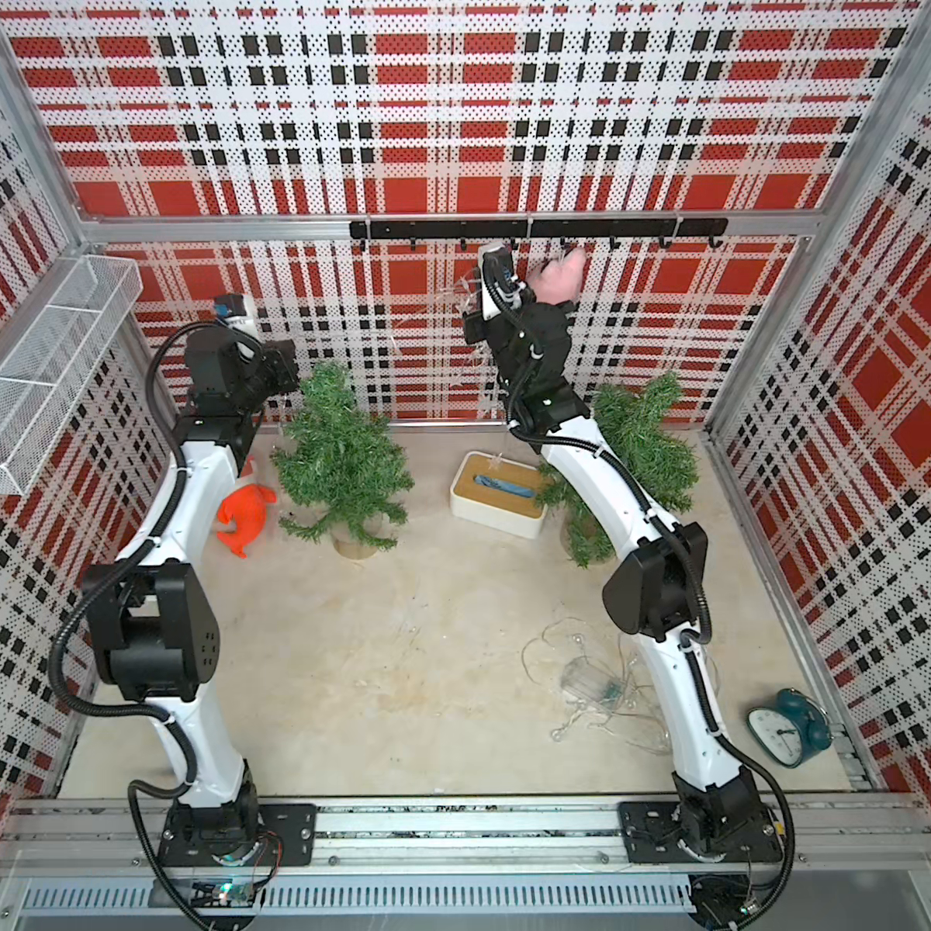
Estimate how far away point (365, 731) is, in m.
0.847
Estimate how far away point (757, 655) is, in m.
0.912
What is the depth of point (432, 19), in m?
0.723
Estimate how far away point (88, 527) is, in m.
0.962
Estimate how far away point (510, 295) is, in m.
0.709
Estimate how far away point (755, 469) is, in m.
1.143
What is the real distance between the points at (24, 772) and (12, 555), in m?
0.308
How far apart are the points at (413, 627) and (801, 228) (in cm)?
89.8
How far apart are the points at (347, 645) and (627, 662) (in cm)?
44.9
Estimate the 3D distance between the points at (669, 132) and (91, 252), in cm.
91.2
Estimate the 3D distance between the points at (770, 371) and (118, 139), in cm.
117.6
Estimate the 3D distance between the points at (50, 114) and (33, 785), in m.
0.958
